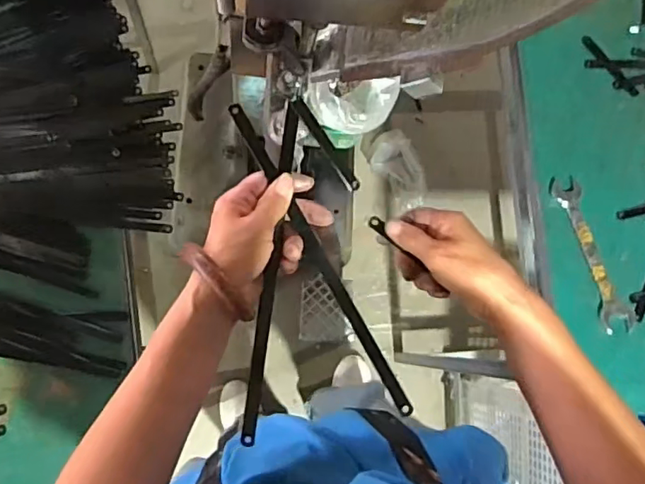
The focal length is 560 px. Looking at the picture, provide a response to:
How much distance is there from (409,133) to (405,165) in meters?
0.126

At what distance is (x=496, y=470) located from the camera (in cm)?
53.2

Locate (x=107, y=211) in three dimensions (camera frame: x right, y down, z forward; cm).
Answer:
(-28.1, -4.0, 71.5)

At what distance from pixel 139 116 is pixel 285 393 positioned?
0.941m

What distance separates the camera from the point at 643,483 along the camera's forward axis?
41.7 centimetres

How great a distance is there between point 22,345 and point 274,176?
17.98 inches

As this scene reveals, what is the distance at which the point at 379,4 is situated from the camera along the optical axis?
27.8 centimetres

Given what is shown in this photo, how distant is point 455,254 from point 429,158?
123.3cm

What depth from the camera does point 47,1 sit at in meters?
0.773

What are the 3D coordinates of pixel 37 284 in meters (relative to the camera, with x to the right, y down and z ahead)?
(-0.373, 0.056, 0.708)

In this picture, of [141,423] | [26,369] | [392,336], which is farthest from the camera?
[392,336]

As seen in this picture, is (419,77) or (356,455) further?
(356,455)

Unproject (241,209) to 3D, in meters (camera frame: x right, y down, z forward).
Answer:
(-0.066, -0.027, 0.448)

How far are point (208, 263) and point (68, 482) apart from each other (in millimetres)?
180

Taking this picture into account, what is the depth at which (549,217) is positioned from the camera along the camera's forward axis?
74.4 cm

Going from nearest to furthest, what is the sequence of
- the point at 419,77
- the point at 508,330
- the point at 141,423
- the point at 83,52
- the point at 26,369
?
the point at 419,77 < the point at 141,423 < the point at 508,330 < the point at 26,369 < the point at 83,52

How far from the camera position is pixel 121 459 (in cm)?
38.8

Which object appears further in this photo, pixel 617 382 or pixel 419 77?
pixel 617 382

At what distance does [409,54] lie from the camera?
1.106 feet

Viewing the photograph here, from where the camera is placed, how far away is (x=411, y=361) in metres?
1.534

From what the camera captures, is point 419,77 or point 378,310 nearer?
point 419,77

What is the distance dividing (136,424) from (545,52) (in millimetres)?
681

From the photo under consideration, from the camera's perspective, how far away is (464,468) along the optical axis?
495 millimetres
